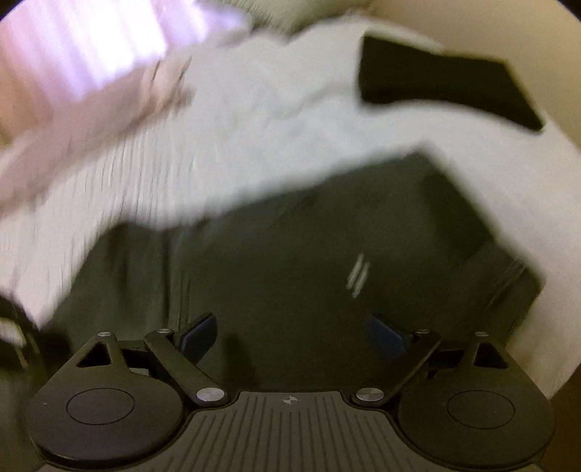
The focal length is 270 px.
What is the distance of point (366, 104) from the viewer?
37.3 centimetres

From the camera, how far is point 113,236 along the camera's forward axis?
0.931ft

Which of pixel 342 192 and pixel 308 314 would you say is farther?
pixel 342 192

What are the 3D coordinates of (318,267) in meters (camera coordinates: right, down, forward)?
(0.026, 0.017, 0.205)

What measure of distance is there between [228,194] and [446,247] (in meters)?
0.24

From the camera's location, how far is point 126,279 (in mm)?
246

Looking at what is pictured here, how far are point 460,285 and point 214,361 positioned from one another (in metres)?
0.19

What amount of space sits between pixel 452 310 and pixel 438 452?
160mm

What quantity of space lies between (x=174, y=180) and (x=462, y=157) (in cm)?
38.7

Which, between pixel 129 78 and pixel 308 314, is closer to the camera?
pixel 308 314

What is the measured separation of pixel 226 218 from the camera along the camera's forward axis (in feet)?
0.84

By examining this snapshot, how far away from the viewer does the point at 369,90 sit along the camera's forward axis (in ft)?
1.20

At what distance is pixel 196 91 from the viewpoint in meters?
0.53

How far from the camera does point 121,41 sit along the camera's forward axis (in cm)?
107.0

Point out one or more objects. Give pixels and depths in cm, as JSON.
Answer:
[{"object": "folded black garment", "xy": [447, 91], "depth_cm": 32.4}, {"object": "pinkish cloth", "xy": [84, 120], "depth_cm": 46.7}, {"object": "jeans", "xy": [291, 261], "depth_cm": 21.2}]

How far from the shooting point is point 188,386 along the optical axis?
2.38 inches

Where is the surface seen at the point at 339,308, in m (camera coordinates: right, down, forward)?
(0.039, 0.044, 0.186)

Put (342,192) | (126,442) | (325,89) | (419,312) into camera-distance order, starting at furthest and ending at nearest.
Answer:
(325,89)
(342,192)
(419,312)
(126,442)
